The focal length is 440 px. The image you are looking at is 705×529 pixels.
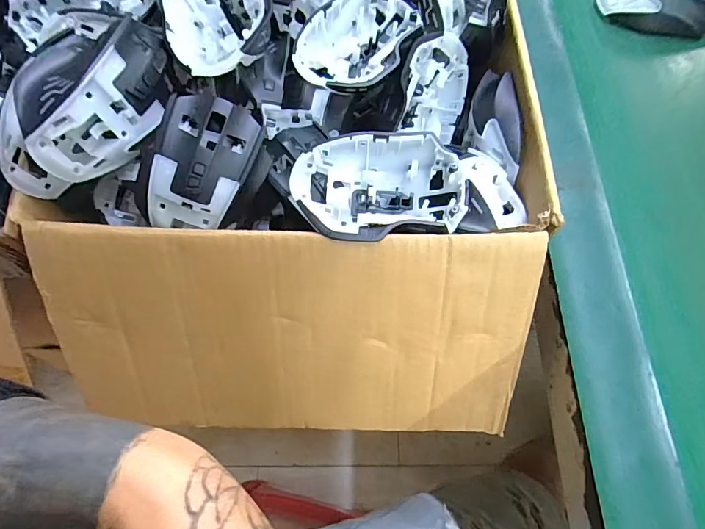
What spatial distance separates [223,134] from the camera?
0.273 m

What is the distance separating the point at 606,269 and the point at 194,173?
0.952 ft

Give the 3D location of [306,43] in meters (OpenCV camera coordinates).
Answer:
(-0.035, -0.168, 0.334)

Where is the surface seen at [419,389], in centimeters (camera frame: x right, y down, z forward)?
(5.2, 9.6, 33.6)

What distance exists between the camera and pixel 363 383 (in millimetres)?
334

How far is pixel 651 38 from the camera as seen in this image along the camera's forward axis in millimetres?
433

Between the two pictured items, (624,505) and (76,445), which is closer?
(76,445)

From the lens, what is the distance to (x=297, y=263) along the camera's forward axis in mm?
286

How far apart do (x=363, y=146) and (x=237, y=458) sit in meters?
0.846

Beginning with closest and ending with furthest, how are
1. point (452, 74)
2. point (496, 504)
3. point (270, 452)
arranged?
point (452, 74), point (496, 504), point (270, 452)

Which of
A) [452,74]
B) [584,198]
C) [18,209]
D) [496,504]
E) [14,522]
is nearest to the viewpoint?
[14,522]

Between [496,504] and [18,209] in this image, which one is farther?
[496,504]

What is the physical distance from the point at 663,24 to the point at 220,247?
454mm

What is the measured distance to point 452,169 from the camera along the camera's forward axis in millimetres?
294

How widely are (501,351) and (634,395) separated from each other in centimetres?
8.4

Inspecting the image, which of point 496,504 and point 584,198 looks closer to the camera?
point 584,198

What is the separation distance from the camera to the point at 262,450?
95.8 cm

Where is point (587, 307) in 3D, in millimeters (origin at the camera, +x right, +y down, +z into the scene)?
(164, 30, 306)

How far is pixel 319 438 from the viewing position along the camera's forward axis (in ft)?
3.201

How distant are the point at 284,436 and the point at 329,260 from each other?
2.632ft

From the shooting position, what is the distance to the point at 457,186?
0.294m

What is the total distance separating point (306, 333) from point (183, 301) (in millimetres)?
88

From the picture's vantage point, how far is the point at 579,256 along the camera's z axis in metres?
0.325
